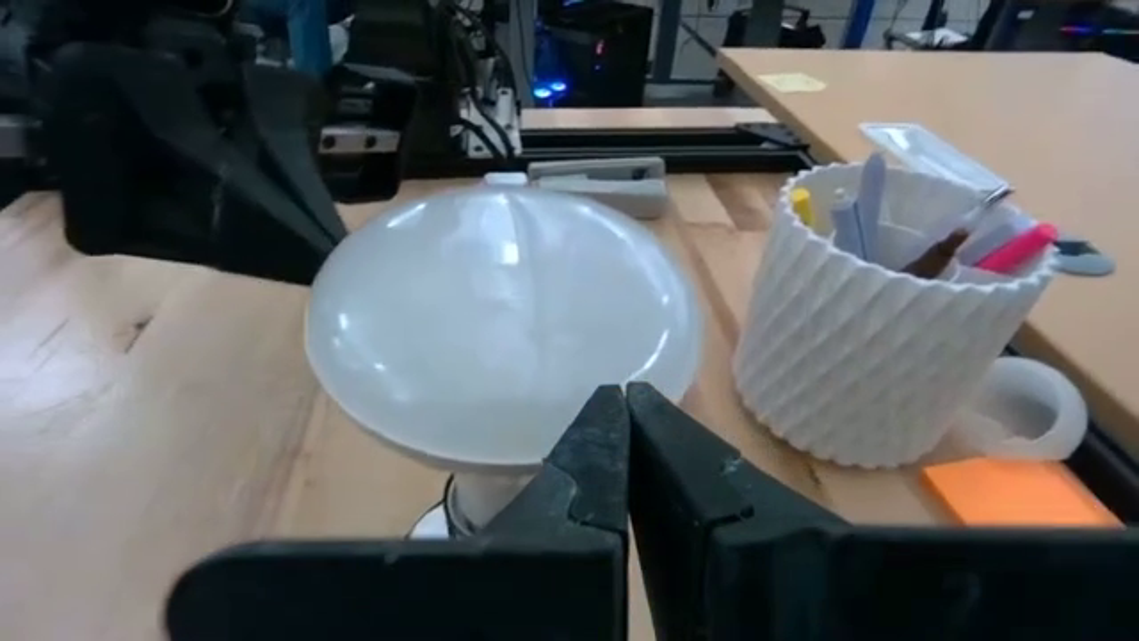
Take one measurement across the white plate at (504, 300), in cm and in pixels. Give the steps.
Physical span: about 8.5 cm
Opposite edges: (336, 400), (659, 245)
Span in the image = sqrt((659 - 336)^2 + (400 - 245)^2) = 358 px
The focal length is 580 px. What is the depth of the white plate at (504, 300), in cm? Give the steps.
Distance = focal length * physical span / span in the image = 580 * 8.5 / 358 = 13.8 cm
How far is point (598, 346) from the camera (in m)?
0.13
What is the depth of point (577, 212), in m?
0.15
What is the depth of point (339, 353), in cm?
12.7
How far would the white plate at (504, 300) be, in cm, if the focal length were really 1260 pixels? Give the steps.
Distance = focal length * physical span / span in the image = 1260 * 8.5 / 358 = 29.9 cm
